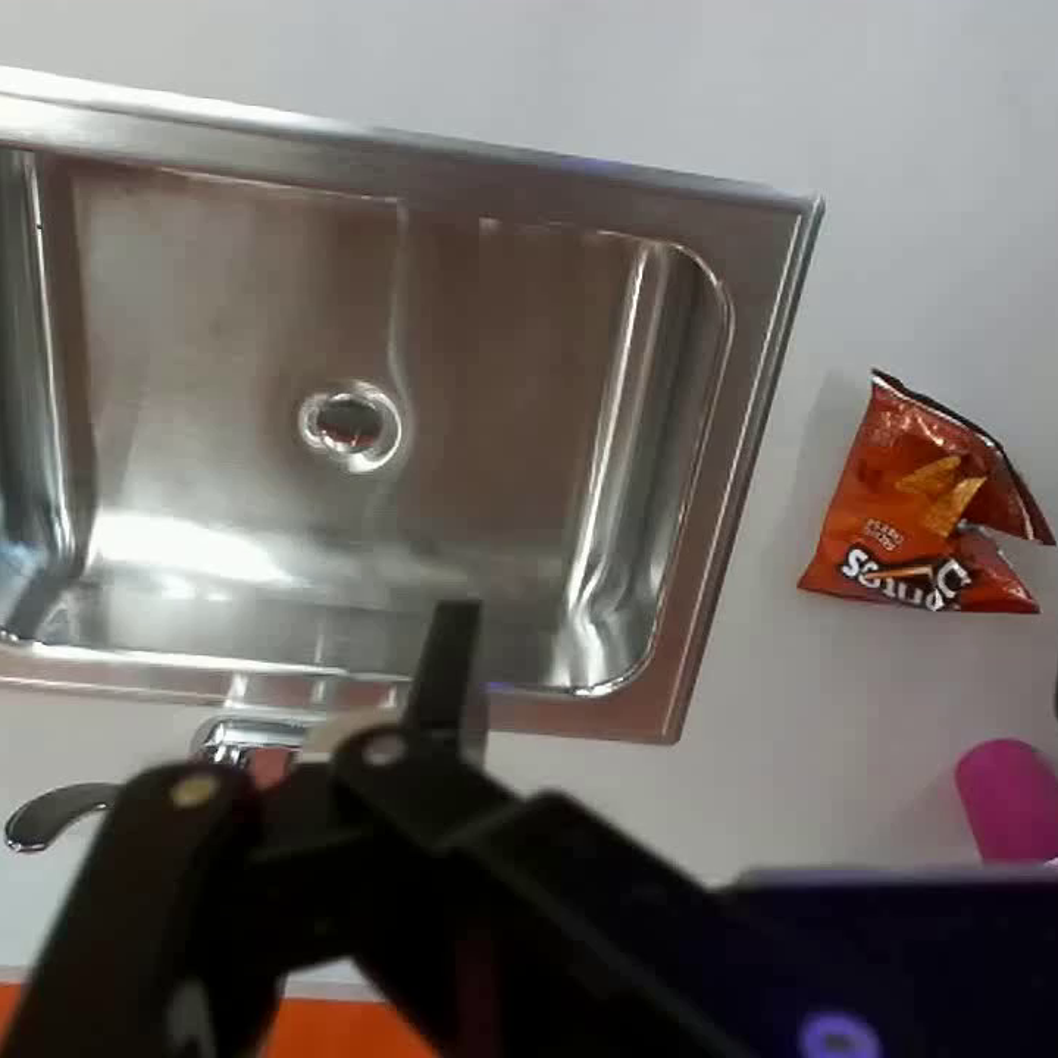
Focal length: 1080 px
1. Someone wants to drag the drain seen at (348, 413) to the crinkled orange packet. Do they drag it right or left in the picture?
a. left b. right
b. right
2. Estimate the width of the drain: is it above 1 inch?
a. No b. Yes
b. Yes
